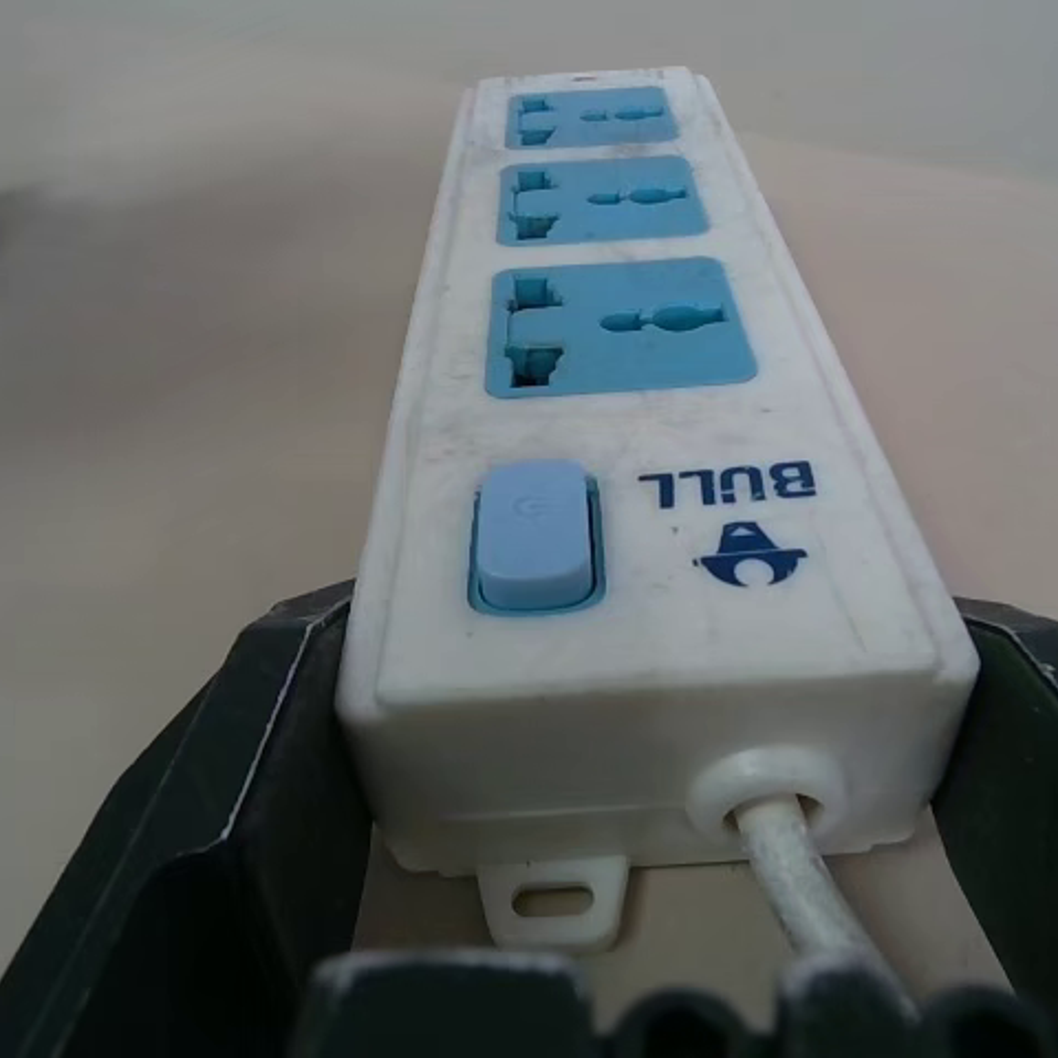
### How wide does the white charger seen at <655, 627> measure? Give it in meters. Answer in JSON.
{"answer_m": 0.056}

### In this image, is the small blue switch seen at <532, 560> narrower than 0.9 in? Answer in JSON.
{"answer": true}

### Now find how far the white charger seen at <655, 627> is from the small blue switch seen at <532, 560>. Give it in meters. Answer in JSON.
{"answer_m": 0.012}

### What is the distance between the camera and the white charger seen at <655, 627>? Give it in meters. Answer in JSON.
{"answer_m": 0.074}

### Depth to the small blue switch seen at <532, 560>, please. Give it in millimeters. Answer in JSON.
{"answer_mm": 76}

